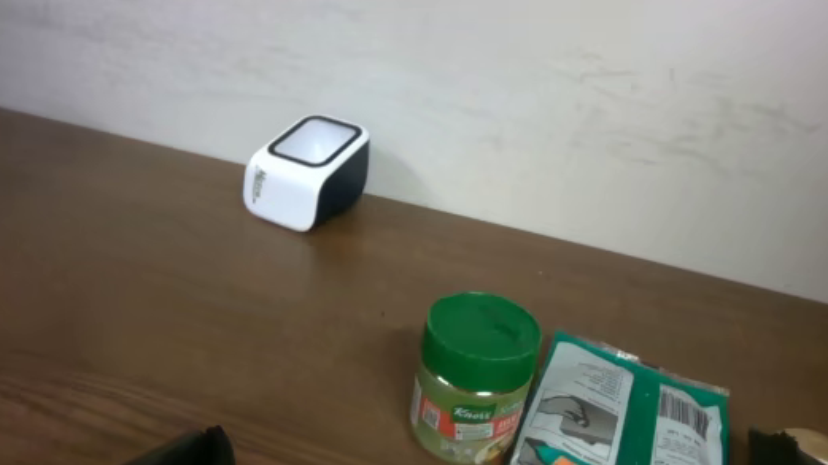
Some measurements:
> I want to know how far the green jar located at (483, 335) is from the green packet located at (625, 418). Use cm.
I'd say 12.9 cm.
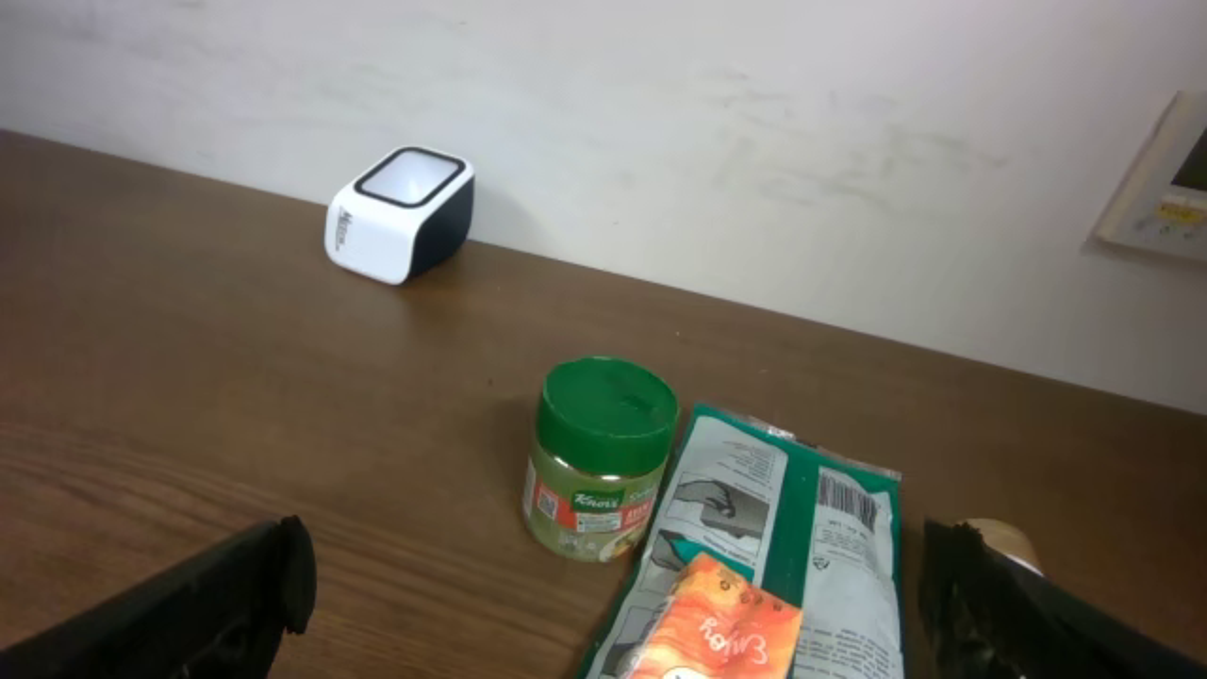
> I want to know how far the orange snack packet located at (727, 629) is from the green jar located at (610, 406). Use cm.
I'd say 10.2 cm.
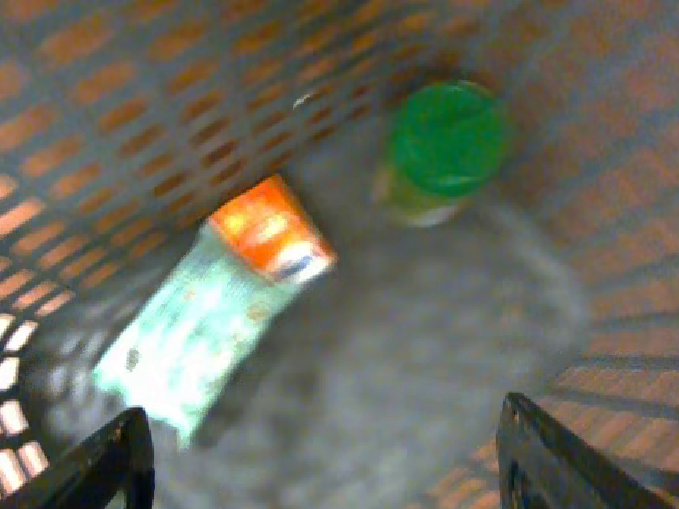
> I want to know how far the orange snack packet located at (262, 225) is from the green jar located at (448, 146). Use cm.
I'd say 12.9 cm.
